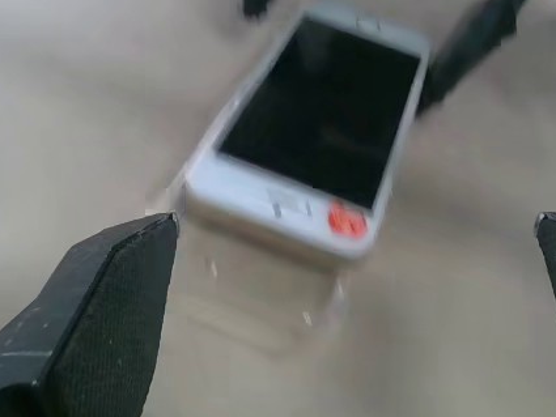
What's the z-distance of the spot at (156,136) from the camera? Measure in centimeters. 16.8 centimeters.
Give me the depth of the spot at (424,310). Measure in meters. 0.143 meters.
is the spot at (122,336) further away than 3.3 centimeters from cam Yes.
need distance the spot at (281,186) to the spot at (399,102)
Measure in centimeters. 6.3 centimeters.
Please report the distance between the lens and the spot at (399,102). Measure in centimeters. 18.6 centimeters.
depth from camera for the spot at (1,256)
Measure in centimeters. 13.4 centimeters.
